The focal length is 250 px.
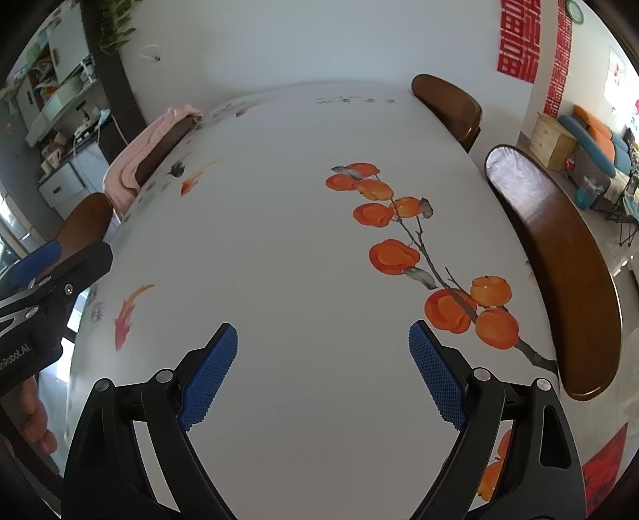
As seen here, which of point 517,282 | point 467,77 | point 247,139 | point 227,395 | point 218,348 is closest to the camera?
point 218,348

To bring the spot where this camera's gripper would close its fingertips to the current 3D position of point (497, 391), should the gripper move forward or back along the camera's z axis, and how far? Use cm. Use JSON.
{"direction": "back", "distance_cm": 6.9}

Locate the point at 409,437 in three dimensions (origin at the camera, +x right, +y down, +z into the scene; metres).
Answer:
(0.086, 0.180, 0.187)

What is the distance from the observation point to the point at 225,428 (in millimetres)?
204

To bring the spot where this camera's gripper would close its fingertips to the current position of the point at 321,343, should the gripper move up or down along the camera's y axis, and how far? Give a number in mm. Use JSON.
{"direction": "down", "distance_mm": 56}

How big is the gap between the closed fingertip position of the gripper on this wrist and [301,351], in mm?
142

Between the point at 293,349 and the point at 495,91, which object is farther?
the point at 495,91

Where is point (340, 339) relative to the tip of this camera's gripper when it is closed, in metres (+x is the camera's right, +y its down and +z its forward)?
(0.017, 0.051, 0.128)

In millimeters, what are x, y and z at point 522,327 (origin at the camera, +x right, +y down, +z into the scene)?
(258, 89, 230)

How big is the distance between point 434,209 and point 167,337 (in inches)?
17.09

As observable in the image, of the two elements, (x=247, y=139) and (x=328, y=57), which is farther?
(x=328, y=57)

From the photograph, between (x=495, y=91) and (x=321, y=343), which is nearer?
(x=321, y=343)

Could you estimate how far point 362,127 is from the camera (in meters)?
0.523

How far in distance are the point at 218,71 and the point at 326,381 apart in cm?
113.8

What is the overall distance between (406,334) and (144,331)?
1.158 feet

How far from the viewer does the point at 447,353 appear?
0.274 ft

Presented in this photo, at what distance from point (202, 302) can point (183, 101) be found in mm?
1070

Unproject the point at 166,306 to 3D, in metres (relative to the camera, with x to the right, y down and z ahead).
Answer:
(-0.226, 0.069, 0.295)

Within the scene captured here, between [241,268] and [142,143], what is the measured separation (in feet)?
2.133

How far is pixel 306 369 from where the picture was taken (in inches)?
9.48

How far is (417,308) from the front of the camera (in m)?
0.268

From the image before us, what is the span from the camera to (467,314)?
0.254 m

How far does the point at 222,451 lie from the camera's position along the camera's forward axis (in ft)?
0.615

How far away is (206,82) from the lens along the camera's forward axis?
2.521 feet

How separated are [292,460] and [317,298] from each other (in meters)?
0.189

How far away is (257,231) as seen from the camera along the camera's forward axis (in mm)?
357

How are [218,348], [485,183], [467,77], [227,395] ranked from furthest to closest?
[467,77], [485,183], [227,395], [218,348]
